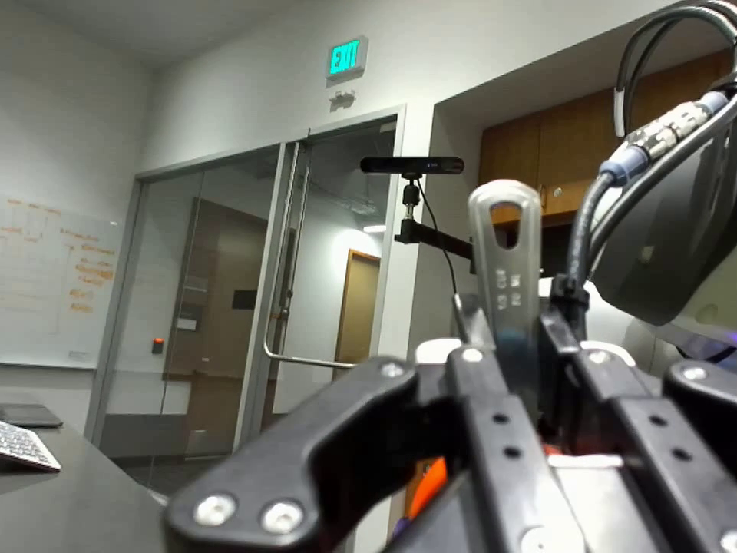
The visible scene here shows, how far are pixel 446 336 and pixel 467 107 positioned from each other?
1.17 m

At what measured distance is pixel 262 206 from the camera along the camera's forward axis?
426.7 cm

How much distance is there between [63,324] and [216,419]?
139.3cm

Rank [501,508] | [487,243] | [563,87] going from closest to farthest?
[501,508] → [487,243] → [563,87]

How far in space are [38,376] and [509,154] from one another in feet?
12.20

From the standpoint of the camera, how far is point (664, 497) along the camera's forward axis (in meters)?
0.08

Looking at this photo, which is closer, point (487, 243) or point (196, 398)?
point (487, 243)

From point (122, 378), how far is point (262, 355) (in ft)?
5.33

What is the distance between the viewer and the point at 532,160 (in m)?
2.71

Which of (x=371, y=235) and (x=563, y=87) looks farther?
(x=371, y=235)

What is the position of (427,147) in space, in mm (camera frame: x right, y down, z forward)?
(298, -646, 2794)

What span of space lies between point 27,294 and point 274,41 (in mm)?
2555

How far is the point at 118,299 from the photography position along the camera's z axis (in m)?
4.77

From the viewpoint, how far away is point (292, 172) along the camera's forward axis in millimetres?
3739

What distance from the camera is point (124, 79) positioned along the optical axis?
4.87 meters

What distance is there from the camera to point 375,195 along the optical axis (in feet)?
13.03

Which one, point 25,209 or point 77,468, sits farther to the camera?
point 25,209

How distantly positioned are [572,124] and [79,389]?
13.212 feet

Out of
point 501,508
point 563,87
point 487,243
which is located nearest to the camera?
point 501,508

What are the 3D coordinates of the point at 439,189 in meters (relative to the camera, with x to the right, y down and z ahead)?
(0.353, -0.432, 2.772)

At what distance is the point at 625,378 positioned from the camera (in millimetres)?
116

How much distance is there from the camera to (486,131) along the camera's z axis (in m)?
2.95

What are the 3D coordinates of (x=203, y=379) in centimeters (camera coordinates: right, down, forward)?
(-126.8, 79.1, 443.7)
